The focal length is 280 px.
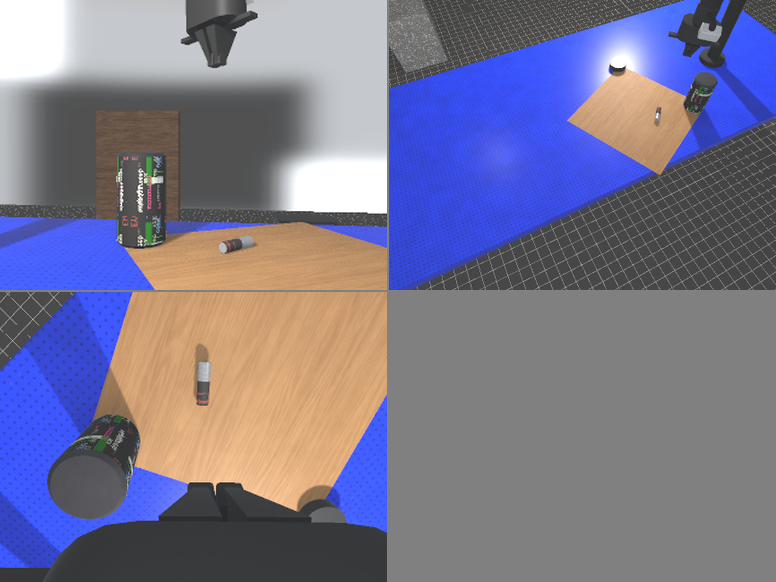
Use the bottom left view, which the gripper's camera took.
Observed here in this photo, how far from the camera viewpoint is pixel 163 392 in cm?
33.2

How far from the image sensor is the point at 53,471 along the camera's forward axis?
0.734ft

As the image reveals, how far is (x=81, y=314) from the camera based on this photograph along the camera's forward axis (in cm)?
29.7

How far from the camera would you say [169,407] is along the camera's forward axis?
0.34 meters

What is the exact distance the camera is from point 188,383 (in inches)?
13.03

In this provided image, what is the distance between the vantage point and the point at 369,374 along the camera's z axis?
34.7 cm

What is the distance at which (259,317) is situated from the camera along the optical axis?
12.36 inches

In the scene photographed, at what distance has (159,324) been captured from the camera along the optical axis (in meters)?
0.31

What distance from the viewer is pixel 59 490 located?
229 mm
